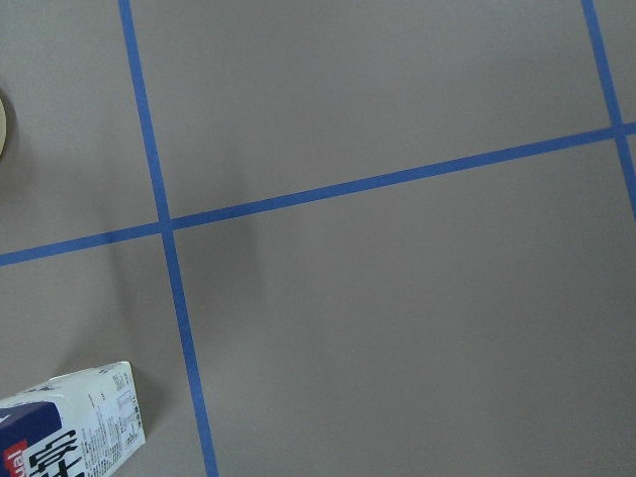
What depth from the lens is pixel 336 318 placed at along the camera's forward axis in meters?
0.406

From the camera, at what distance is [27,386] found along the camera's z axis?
41.0 cm

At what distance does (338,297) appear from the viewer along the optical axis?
0.407 metres

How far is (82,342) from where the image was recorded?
411 millimetres

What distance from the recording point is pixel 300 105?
41.6 cm

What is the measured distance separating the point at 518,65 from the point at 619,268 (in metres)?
0.196

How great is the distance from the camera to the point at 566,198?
0.406m

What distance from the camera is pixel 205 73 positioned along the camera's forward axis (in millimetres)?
419

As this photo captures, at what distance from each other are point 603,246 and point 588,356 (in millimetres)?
95

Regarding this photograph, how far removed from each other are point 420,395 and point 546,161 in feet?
0.754

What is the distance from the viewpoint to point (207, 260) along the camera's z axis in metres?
0.412

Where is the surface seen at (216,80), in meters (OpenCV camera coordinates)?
(-0.090, -0.141, 0.419)

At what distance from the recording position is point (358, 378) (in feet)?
1.323

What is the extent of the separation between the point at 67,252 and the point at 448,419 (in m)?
0.362

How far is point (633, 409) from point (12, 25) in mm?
644

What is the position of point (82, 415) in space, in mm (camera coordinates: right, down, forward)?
(-164, 124, 326)

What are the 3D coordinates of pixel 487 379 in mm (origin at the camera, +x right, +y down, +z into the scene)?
(145, 120, 400)

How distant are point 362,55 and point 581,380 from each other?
33.8 cm
